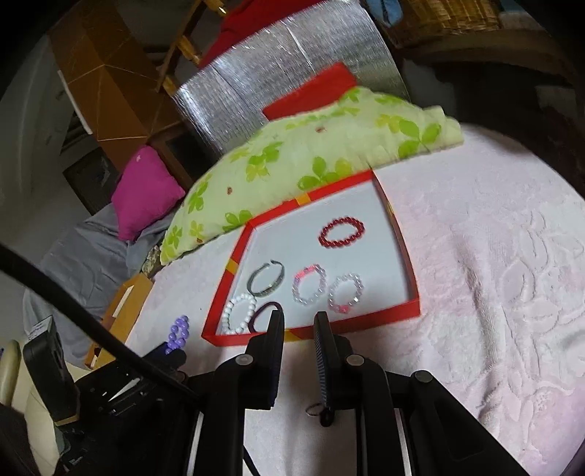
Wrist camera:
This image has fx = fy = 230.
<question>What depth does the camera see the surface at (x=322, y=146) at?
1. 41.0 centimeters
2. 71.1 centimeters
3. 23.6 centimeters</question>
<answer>1</answer>
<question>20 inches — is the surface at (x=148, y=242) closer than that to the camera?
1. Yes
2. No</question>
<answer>2</answer>
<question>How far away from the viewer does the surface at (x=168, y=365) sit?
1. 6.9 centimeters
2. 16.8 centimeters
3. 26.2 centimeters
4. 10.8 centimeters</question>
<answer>2</answer>
